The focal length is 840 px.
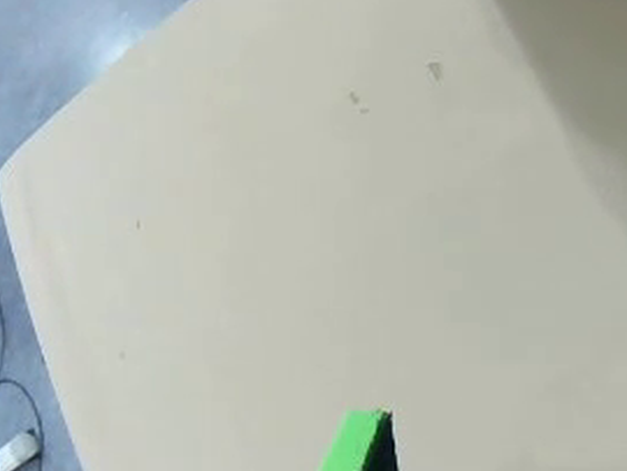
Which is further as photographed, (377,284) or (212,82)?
(212,82)

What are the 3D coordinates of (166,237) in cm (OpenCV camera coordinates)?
(-10.7, 0.3, 60.2)

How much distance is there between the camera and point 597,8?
47.3 cm

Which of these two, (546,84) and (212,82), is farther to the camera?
(212,82)

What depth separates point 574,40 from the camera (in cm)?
47.7

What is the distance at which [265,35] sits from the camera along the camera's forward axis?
0.60 meters

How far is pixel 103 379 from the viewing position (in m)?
0.61

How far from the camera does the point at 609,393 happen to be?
42.9cm

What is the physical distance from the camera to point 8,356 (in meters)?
1.96

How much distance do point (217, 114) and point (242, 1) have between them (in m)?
0.09

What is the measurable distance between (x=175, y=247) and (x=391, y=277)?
0.565ft

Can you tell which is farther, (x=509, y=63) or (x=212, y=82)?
(x=212, y=82)

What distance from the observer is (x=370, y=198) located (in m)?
0.53

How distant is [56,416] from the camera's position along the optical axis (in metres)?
1.84

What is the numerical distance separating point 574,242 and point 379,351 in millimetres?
134

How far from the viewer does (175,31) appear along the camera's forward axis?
2.110 feet

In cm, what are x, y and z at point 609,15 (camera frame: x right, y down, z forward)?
(17.6, -13.2, 46.9)

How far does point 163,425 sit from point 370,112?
0.847ft

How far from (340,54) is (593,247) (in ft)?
0.72

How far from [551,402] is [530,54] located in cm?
21.0

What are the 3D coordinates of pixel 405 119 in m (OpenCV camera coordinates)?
(0.057, -0.073, 0.525)
